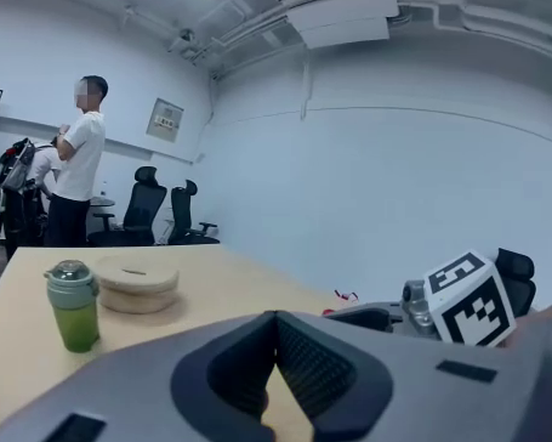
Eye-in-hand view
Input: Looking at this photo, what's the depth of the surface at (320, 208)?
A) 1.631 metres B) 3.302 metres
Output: A)
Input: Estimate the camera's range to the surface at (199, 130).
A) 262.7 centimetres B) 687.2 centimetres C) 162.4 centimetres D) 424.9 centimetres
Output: A)
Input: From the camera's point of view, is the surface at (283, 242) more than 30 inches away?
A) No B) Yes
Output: B)
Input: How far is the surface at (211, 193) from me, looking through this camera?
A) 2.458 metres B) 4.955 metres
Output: A)
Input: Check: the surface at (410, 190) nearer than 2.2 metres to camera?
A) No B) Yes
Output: B)
